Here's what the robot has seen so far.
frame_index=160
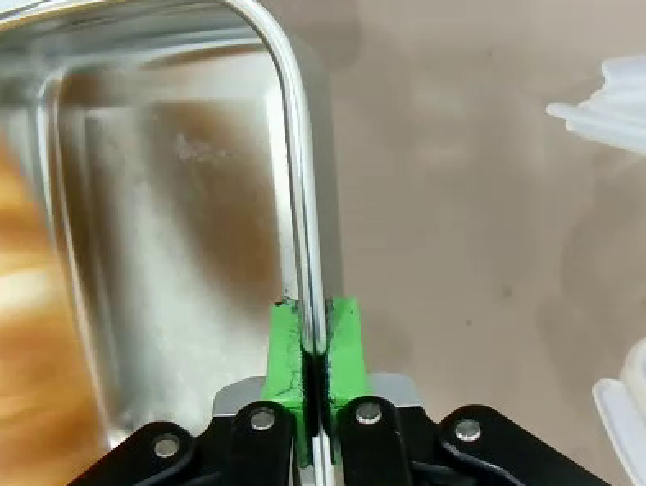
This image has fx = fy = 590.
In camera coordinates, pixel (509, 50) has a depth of 28.1 centimeters.
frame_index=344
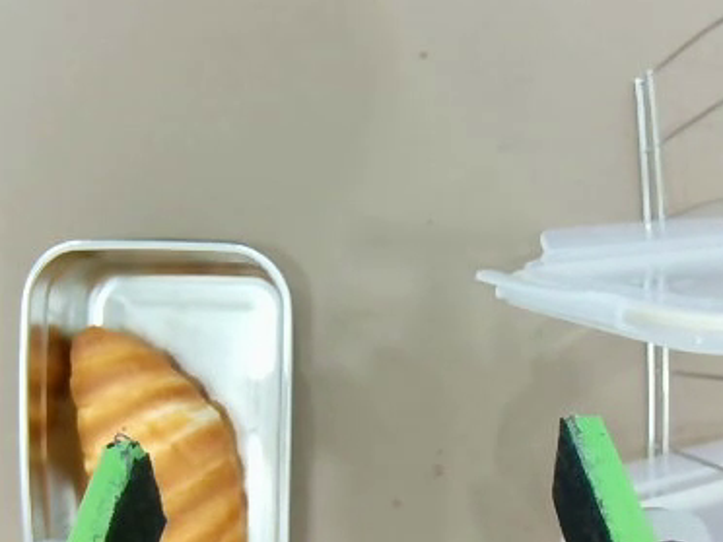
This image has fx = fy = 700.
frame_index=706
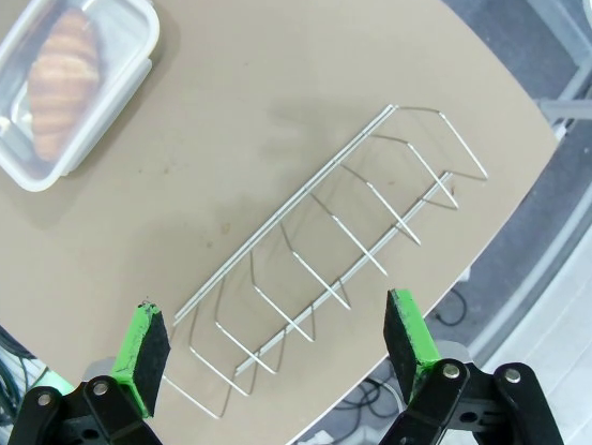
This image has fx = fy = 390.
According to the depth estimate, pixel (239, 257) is 37.2 centimeters from the camera.
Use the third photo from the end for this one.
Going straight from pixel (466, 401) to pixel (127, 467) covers 25.6 centimeters.
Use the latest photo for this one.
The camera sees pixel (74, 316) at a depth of 37.7 centimeters.
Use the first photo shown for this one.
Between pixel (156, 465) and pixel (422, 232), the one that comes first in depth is pixel (156, 465).
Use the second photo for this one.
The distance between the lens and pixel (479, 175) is 34.6 centimeters.
